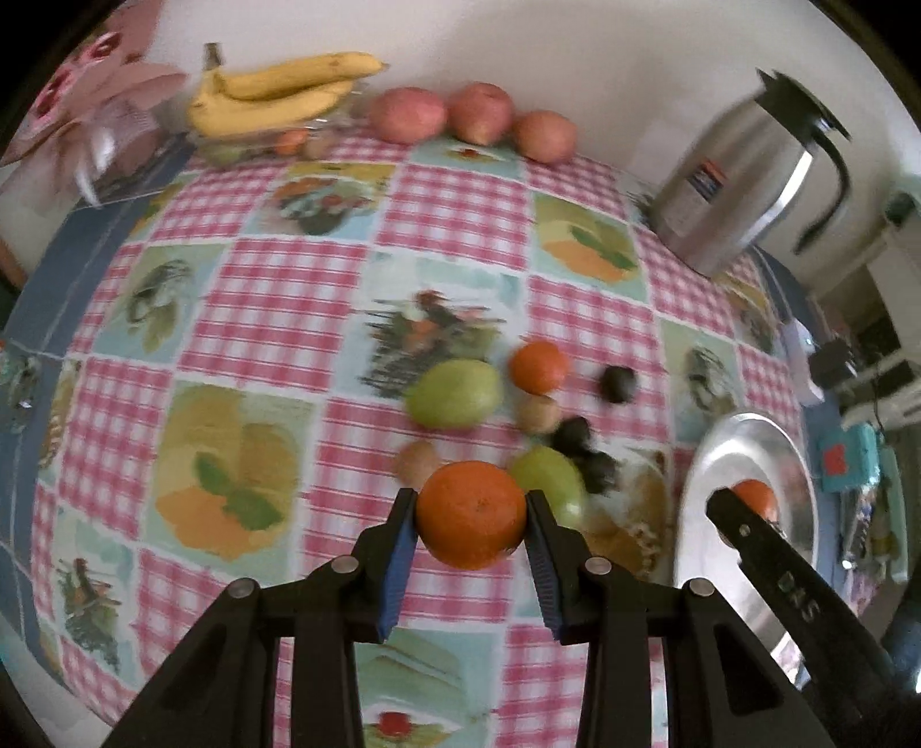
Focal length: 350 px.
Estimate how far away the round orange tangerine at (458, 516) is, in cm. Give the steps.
True size ≈ 3.2 cm
Edges: (417, 518), (526, 513)
Size in pixels = sqrt((526 - 417)^2 + (518 - 513)^2) = 109 px
Distance from the camera = focal length * true size / size in pixels = 350 * 3.2 / 109 = 10.3 cm
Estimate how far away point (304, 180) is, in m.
0.26
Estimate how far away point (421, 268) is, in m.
0.25
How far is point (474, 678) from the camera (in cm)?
16.3
